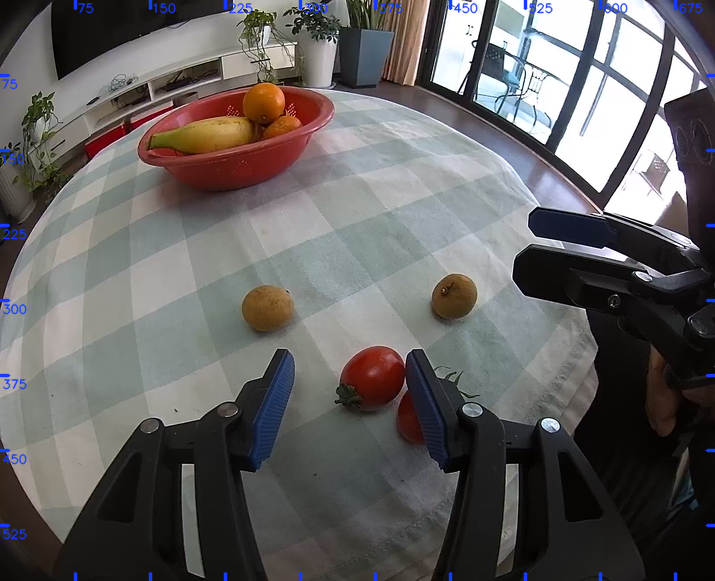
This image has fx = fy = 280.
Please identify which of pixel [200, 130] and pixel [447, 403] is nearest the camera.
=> Pixel [447, 403] is closer.
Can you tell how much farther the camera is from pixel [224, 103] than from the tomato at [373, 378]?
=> Around 5.6 in, I think.
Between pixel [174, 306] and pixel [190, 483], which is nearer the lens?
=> Pixel [190, 483], by the look of it.
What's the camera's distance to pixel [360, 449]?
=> The depth is 4.7 in.
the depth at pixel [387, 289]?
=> Somewhere near 6.9 in.
